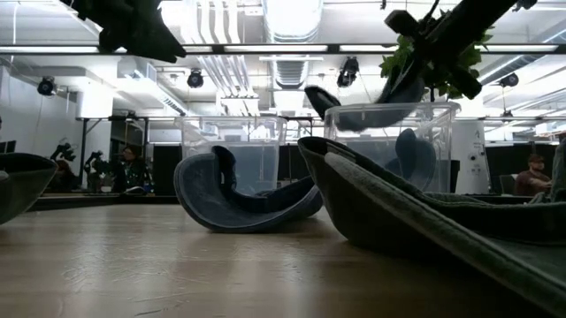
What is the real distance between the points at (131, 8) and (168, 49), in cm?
9.4
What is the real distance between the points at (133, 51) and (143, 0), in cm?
12.8
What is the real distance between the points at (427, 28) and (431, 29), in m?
0.015
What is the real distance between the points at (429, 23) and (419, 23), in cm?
1.5
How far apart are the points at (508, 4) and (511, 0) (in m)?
0.006
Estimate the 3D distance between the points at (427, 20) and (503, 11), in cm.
10.6
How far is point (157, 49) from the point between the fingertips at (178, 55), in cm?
3.6
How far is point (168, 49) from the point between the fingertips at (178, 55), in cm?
4.1
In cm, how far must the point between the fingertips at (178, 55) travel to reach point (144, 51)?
5.4
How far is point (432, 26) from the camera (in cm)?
46.0
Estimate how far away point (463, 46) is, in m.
0.428
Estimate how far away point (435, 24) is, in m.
0.459
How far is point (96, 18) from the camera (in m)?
0.411
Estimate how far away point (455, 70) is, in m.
0.463
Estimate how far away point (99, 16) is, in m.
0.409
